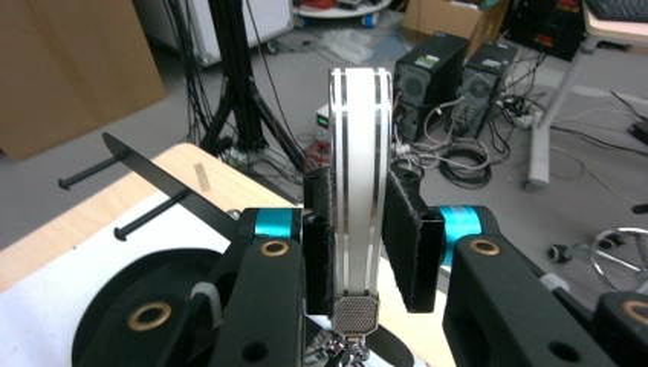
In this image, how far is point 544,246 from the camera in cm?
113.1

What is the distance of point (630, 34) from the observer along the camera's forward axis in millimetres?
963

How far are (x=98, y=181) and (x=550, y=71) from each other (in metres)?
2.459

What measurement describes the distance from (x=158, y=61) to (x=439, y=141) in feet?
5.785

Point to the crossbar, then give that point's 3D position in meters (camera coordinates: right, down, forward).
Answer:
(156,179), at (-0.107, -0.002, 0.212)

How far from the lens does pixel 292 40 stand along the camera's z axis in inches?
90.88

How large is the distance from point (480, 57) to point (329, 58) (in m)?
1.000

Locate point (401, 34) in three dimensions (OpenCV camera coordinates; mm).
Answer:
(557, -1067, 2379)

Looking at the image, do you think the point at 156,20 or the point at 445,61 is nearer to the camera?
the point at 445,61

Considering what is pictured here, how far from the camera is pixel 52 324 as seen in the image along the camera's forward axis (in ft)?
1.071

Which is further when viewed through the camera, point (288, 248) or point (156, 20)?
point (156, 20)

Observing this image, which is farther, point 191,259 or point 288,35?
point 288,35

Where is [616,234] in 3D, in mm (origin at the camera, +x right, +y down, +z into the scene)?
(950, 168, 1069)

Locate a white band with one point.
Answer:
(359, 176)

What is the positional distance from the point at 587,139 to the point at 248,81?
1.550 meters

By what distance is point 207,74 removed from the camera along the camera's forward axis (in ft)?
6.502

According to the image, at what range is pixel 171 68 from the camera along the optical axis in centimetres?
202.5

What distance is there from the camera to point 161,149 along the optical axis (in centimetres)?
149.8

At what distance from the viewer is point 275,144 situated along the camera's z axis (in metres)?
1.497
